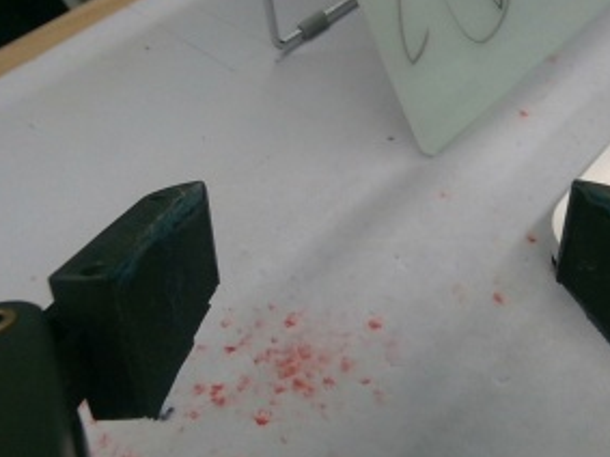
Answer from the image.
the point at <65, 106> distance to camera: 30.7 centimetres.
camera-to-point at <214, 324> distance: 18.5 centimetres.
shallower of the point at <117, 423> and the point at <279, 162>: The point at <117, 423>.
